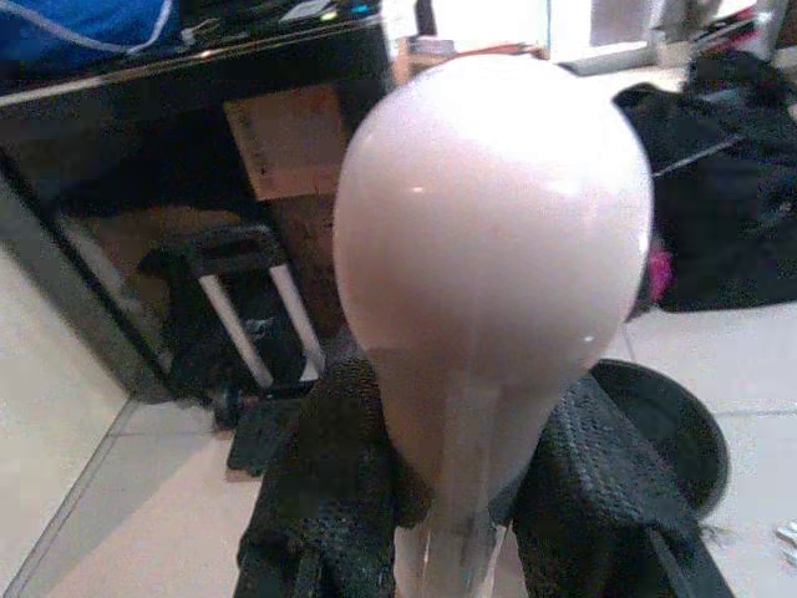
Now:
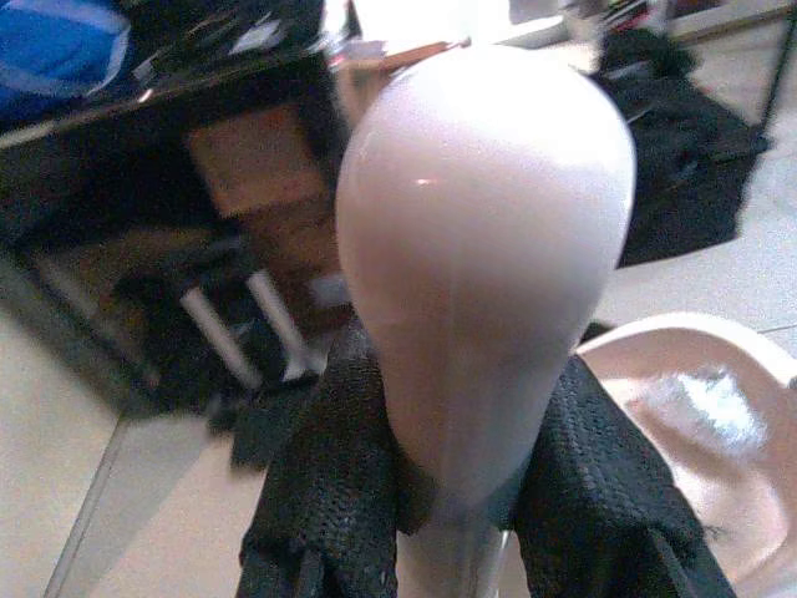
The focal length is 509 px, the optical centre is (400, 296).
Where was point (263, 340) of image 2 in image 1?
[280, 337]
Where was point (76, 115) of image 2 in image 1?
[116, 71]
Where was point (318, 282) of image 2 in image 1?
hidden
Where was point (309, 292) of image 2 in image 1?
[337, 291]
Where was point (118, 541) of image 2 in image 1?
[103, 528]
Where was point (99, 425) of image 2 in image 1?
[105, 404]
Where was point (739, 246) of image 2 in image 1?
out of view
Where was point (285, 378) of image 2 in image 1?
[302, 378]
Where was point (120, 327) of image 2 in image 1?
[140, 306]
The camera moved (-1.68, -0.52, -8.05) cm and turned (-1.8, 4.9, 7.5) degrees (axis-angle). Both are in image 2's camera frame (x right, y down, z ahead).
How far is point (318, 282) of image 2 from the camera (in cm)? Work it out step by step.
Match in image 1: hidden, so can't triangulate
Depth ≈ 105.4 cm
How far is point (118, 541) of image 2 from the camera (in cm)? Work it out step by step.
Match in image 1: (103, 528)
Lens distortion: small
Corrected for the turn = (103, 528) rotated by (1.8, -4.9, -7.5) degrees = (81, 561)
Parallax in x = 81 − 118 = -37 px
Pixels from centre = 81 − 400 = -319 px
Depth = (focal length × move right − pixels from centre × move ahead) / parallax = (509 × (-1.68) − (-319) × (-8.05)) / (-37) = (-855.12 − 2567.95) / (-37) = -3423.07 / (-37) = 92.5 cm
